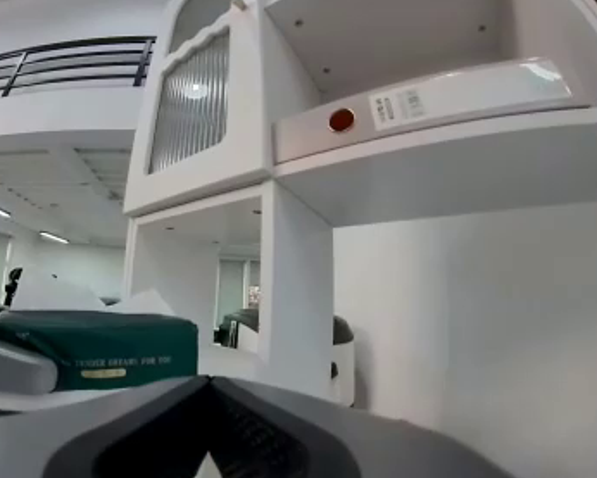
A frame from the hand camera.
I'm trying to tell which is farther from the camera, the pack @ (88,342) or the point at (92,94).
the point at (92,94)
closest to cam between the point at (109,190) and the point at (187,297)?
the point at (187,297)
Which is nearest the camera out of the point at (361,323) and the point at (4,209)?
the point at (361,323)
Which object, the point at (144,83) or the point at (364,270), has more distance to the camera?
the point at (144,83)
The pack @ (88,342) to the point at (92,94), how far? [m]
about 2.45 meters
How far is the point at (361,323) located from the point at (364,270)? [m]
about 0.25 meters
